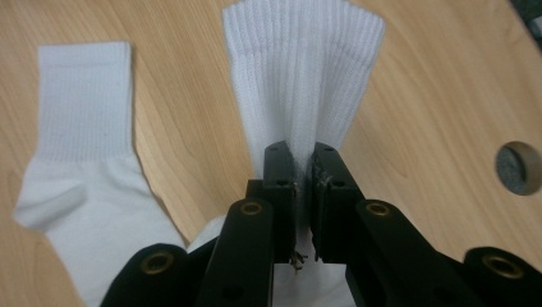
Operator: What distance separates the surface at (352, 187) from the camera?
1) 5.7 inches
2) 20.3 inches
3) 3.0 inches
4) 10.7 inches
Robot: 3
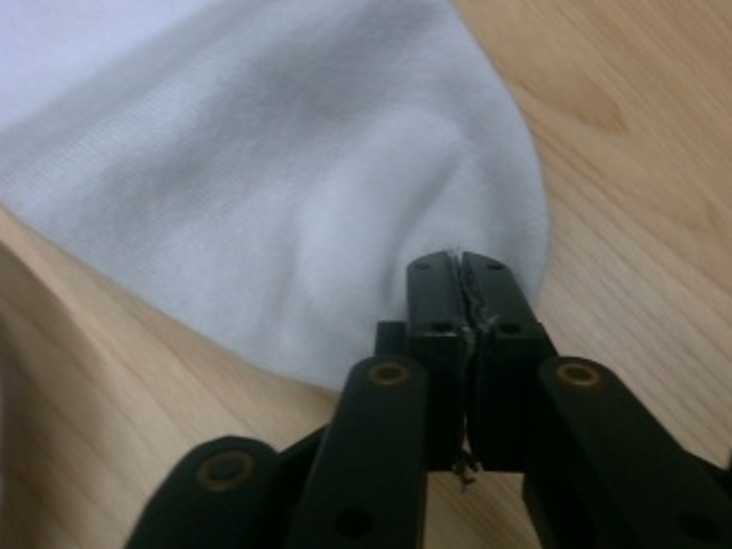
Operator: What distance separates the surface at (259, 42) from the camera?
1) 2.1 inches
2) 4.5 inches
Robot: 2
